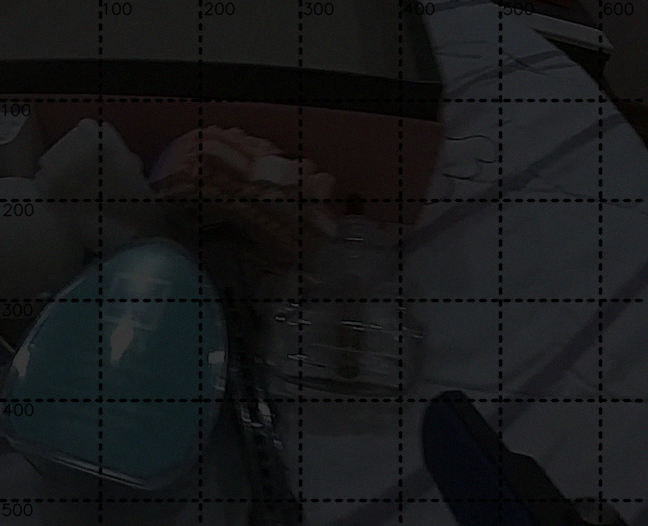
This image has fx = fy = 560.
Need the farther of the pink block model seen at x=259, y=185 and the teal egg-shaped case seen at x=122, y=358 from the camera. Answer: the pink block model
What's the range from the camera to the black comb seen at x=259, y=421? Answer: 142 millimeters
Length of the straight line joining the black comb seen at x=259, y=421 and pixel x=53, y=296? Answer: 70 millimeters
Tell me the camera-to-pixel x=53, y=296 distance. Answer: 150 millimeters
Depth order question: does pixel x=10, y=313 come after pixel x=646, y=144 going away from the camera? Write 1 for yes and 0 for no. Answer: 0
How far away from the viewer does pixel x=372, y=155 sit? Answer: 184 millimeters
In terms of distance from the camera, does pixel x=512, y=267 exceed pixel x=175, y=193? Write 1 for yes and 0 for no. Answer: 1
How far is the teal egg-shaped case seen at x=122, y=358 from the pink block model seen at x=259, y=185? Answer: 61 millimeters
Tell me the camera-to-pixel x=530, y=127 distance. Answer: 255 millimeters
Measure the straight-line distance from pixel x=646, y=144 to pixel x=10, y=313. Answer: 1792 millimeters
